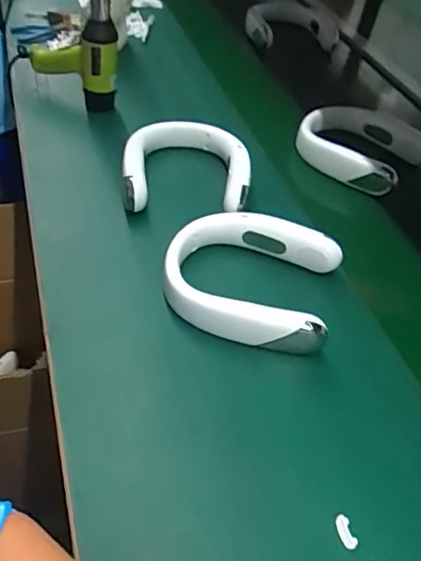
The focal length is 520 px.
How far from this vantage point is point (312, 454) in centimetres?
51.2

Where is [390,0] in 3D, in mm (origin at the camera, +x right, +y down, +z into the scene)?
(524, -817, 1565)

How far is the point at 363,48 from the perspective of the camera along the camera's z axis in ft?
5.48

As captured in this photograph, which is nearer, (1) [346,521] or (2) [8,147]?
(1) [346,521]

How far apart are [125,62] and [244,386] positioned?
2.347 feet

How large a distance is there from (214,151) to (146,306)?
0.33m

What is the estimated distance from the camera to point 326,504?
1.568 feet

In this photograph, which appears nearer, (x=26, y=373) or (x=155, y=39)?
(x=26, y=373)

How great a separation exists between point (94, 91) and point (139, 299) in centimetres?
39.6

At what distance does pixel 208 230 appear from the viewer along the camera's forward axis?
66.4 centimetres

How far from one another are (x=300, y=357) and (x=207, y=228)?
0.20 metres

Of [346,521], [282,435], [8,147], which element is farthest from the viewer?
[8,147]

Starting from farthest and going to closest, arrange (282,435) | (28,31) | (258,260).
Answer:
(28,31) → (258,260) → (282,435)

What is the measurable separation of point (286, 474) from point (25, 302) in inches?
30.71

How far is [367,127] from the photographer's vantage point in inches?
35.95

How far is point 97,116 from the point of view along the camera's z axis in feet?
2.80

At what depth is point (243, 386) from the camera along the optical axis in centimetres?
55.8

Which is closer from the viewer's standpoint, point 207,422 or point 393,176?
point 207,422

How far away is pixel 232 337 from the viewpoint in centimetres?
57.9

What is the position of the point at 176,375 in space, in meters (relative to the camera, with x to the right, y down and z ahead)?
(-0.038, 0.104, 0.560)

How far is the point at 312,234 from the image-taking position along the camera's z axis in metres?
0.65

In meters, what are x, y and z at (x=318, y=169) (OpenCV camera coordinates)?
(0.170, -0.175, 0.834)

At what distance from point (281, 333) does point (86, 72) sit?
508 millimetres
